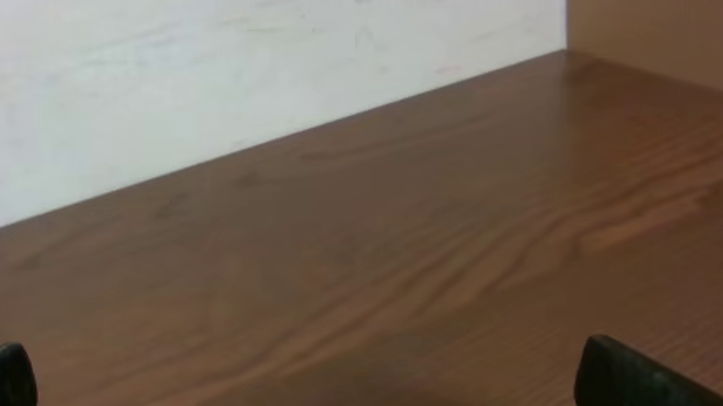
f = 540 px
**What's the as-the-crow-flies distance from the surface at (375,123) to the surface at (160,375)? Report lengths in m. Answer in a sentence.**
I get 0.386 m.

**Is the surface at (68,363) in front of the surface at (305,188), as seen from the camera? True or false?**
true

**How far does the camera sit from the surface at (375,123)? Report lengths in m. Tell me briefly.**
Estimated at 0.628 m.

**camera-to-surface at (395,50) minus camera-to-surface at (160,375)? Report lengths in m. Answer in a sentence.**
The surface at (395,50) is farther by 0.310 m.

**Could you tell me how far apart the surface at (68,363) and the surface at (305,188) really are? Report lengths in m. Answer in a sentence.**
That's roughly 0.256 m.

